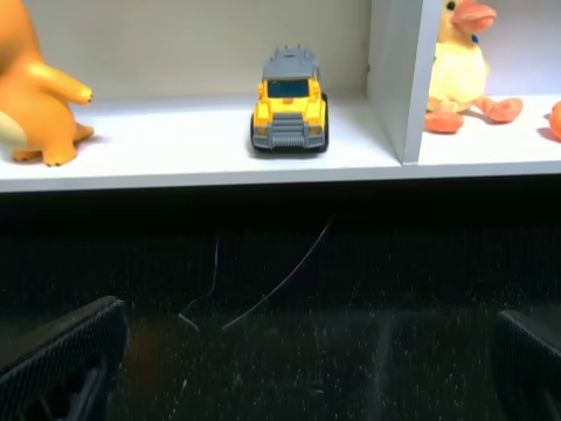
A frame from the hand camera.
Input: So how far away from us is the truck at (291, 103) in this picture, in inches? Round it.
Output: 11 in
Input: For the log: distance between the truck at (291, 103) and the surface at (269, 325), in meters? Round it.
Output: 0.17 m
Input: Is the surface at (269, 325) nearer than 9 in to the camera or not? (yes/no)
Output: no
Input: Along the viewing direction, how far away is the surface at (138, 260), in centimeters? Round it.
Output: 36 cm
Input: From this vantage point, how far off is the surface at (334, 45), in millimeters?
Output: 421 mm
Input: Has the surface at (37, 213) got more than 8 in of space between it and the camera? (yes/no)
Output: yes
